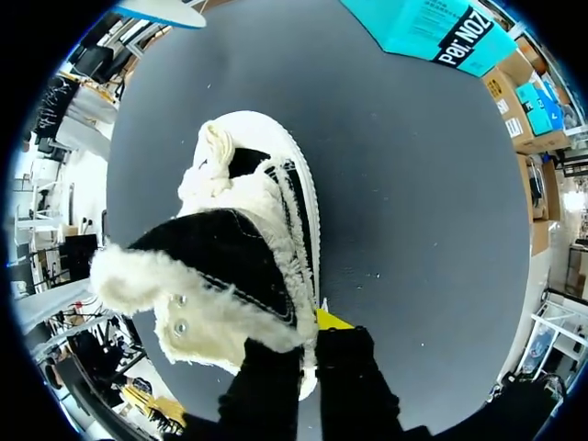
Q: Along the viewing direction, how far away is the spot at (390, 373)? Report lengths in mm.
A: 178 mm
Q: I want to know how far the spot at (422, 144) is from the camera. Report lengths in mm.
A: 163 mm
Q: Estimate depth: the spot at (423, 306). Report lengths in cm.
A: 17.2 cm
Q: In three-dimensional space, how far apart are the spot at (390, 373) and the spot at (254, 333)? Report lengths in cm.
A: 21.5 cm
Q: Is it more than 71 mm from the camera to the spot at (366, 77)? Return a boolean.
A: true
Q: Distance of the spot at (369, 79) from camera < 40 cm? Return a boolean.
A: true
